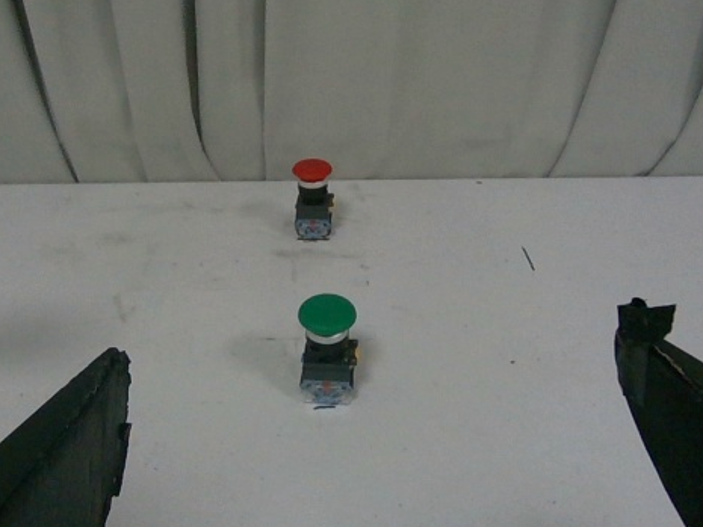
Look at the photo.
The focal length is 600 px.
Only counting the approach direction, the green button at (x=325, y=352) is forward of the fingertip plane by 0.224 meters.
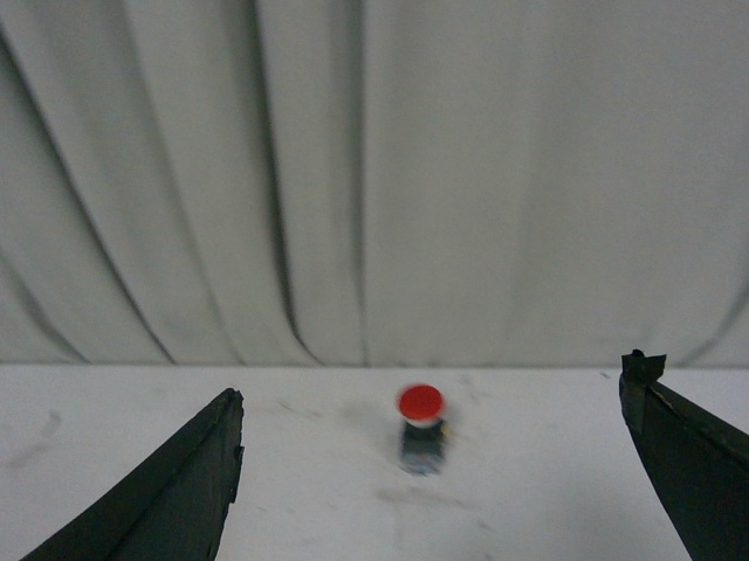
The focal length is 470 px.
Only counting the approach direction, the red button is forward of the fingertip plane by 0.198 meters.
